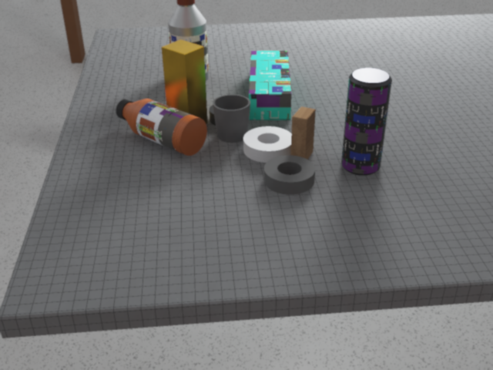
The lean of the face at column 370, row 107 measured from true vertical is 0 degrees.
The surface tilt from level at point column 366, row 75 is 0 degrees.
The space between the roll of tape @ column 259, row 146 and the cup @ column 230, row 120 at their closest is 0.3 inches.
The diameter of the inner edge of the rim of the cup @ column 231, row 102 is 1.9 inches.
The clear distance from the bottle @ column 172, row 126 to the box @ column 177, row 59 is 0.5 inches.
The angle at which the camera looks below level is 33 degrees.
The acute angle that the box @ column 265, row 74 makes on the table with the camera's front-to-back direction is 2 degrees.
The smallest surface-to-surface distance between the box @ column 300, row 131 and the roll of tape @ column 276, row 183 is 0.6 inches.
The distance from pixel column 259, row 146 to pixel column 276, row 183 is 3.5 inches.
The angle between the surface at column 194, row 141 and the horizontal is 90 degrees.
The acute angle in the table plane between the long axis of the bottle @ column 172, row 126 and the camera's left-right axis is 39 degrees.
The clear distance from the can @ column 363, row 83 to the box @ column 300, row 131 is 1.8 inches.
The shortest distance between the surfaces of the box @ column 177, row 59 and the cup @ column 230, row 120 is 1.1 inches.
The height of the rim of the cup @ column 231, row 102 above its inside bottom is 1.9 inches.
